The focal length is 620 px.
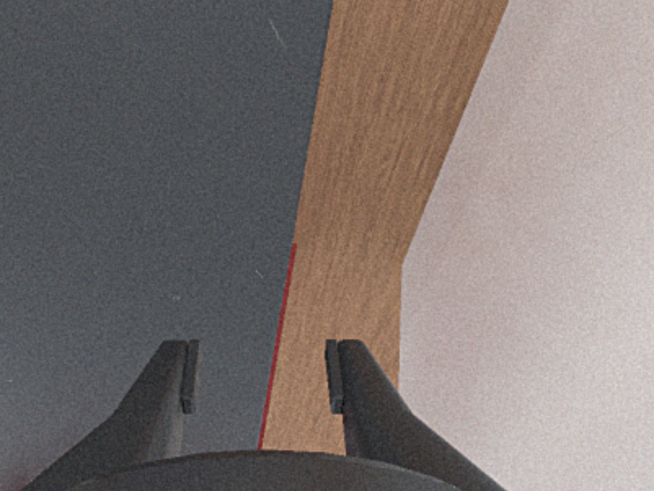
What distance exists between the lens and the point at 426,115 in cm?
150.2

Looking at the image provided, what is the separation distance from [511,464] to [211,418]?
411mm

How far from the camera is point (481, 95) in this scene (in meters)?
1.352

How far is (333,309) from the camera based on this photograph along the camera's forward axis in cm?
216.5

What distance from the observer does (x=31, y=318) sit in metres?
0.664

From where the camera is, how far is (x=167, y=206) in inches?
19.64

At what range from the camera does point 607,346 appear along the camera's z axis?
676 mm

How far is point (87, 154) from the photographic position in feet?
1.515

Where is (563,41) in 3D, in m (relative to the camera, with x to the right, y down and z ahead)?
(0.348, -0.303, 0.944)

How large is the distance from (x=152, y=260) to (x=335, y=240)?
1341 mm

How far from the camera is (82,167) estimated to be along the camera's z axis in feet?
1.552

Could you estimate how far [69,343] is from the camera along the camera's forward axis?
69.8 centimetres

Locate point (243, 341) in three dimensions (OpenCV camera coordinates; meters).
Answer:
(-0.089, 0.102, 0.650)

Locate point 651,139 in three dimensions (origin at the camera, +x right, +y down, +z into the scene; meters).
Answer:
(0.329, -0.109, 0.660)
